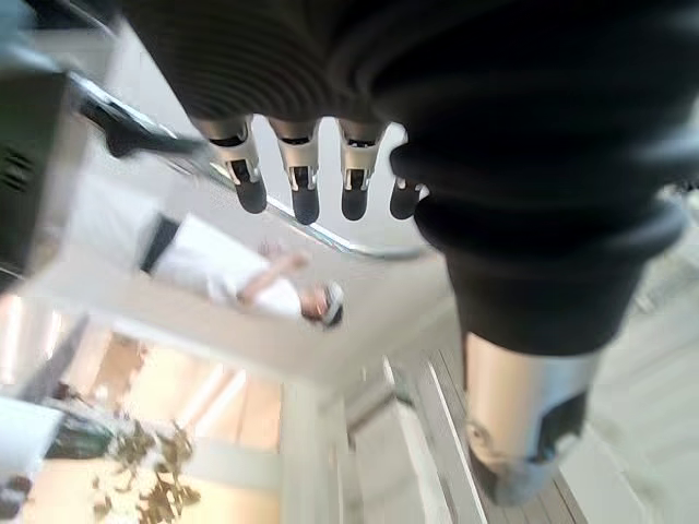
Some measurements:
Question: Pick the farther one: the surface at (x=190, y=155) or the surface at (x=288, y=48).
Answer: The surface at (x=190, y=155).

Question: What distance is there between the surface at (x=180, y=16) and the surface at (x=394, y=257)? No need to be exact.
Answer: 387 mm.

Question: Need the farther of the surface at (x=394, y=257) and the surface at (x=158, y=23) from the camera.
Answer: The surface at (x=394, y=257).

Question: For this image, is the surface at (x=255, y=197) less than 90 mm away from the camera? True or false?
Answer: False.

Question: How far from the surface at (x=511, y=425) is the surface at (x=158, y=23)? No need to be exact.
Answer: 101 mm.

Question: Find the distance between the surface at (x=511, y=425) and the camera. No need to be exact.
Answer: 63 mm.

Question: What is the distance between the camera and the surface at (x=180, y=16)? No need to be exact.
Answer: 63 mm.

